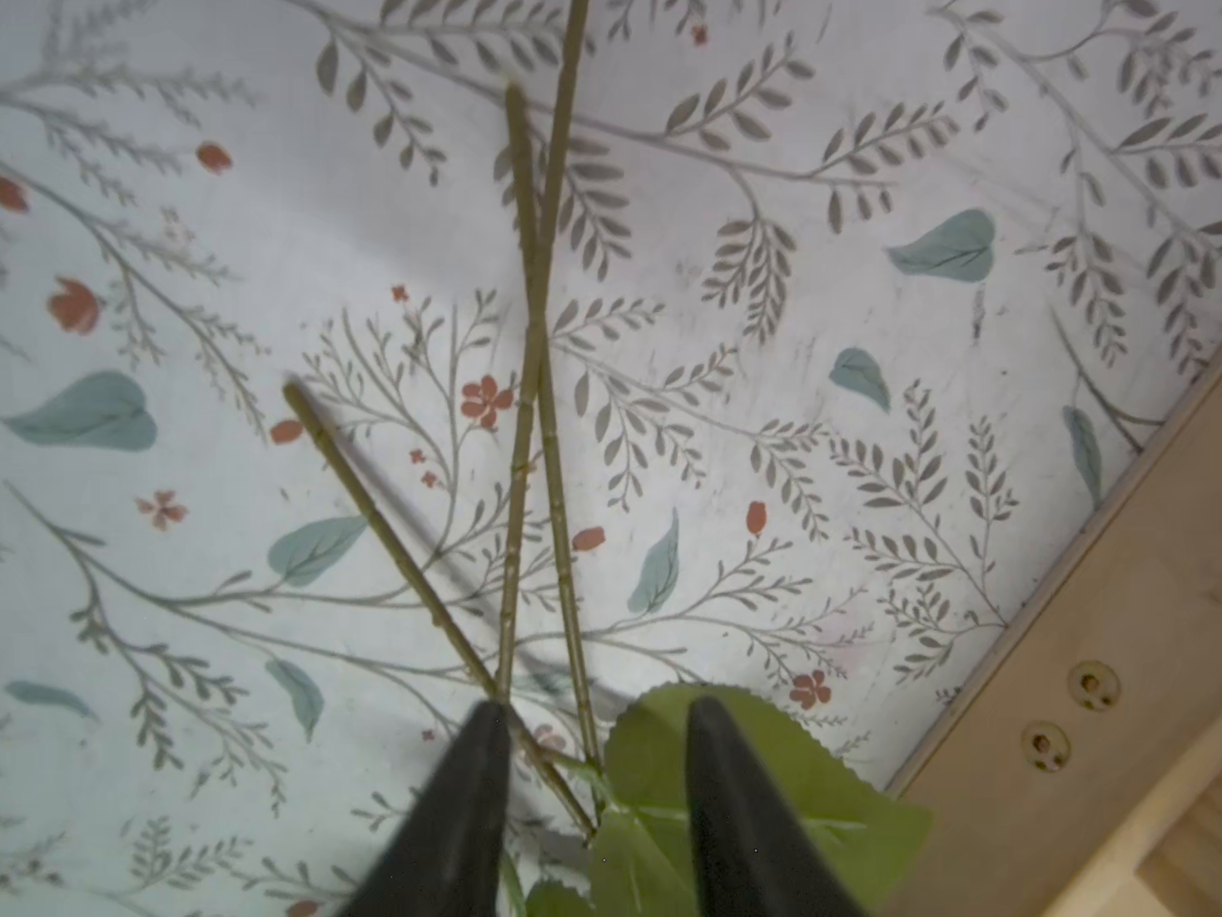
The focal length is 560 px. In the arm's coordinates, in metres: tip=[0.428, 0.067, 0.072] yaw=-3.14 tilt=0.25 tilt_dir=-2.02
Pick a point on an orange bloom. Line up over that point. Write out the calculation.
Orange bloom: at (76, 307)
Where the gripper would land: (586, 541)
Error right in the picture ≈ -0.118 m
Error up in the picture ≈ 0.063 m
Picture right, in the arm's axes = (cos(yaw), sin(yaw)) = (cos(-3.14), sin(-3.14)) = (-1.000, -0.002)
Picture up, in the arm's axes = (-sin(yaw), cos(yaw)) = (0.002, -1.000)
Move = error right · picture right + error up · picture up = -0.118 · (-1.000, -0.002) + 0.063 · (0.002, -1.000) = (0.118, -0.063) m
Goal = tip + move = (0.428, 0.067) + (0.118, -0.063) = (0.546, 0.004) m
Distance to move = √(0.118² + (-0.063)²) = 0.134 m
Lined up before moving (within 0.02 m)? 0.134 ≥ 0.02, so no
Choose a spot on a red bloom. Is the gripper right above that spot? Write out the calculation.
Red bloom: at (486, 398)
Where the gripper would land: (586, 541)
Error right in the picture ≈ -0.026 m
Error up in the picture ≈ 0.040 m
Picture right, in the arm's axes = (cos(yaw), sin(yaw)) = (cos(-3.14), sin(-3.14)) = (-1.000, -0.002)
Picture up, in the arm's axes = (-sin(yaw), cos(yaw)) = (0.002, -1.000)
Move = error right · picture right + error up · picture up = -0.026 · (-1.000, -0.002) + 0.040 · (0.002, -1.000) = (0.026, -0.040) m
Goal = tip + move = (0.428, 0.067) + (0.026, -0.040) = (0.454, 0.027) m
Distance to move = √(0.026² + (-0.040)²) = 0.048 m
Lined up (within 0.02 m)? 0.048 ≥ 0.02, so no
